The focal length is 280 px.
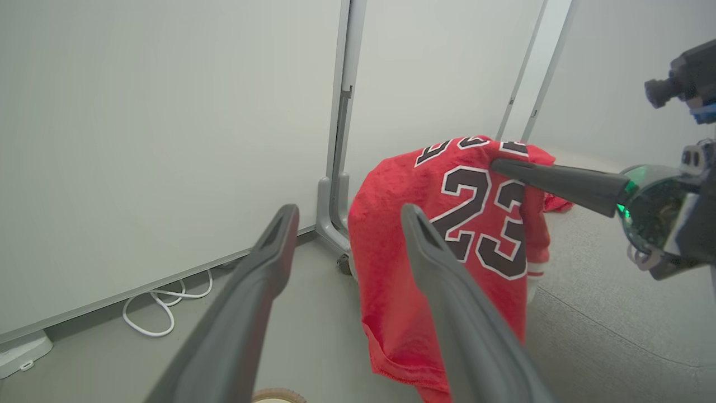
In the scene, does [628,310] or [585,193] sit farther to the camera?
[628,310]

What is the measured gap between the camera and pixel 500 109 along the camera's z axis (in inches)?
53.01

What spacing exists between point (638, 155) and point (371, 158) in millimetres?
1061

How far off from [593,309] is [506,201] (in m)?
0.251

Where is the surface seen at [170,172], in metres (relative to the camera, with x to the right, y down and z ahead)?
(-0.366, -0.041, 0.528)

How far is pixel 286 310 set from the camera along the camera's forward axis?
0.666 meters

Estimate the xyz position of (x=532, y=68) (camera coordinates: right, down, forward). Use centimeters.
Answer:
(82.0, -58.7, 126.4)

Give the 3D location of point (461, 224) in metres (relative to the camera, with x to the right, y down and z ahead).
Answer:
(0.084, 0.026, 0.222)

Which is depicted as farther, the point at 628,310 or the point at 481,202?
the point at 628,310

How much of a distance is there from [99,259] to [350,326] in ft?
1.753

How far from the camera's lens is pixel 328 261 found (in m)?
0.841

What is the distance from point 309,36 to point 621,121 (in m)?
1.249

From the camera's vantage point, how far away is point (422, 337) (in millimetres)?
240

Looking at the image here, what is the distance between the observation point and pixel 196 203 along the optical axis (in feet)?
1.921

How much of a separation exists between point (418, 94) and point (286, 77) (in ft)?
1.577

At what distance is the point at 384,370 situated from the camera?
25.9 centimetres

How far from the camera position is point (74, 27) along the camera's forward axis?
0.361m

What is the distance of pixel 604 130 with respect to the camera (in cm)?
110.3

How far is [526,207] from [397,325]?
0.151 m

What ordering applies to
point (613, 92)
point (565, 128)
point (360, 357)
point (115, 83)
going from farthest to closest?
point (565, 128), point (613, 92), point (360, 357), point (115, 83)

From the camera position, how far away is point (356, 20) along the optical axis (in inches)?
26.12

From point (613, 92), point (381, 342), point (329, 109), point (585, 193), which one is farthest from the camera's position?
point (613, 92)

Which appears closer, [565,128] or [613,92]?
[613,92]
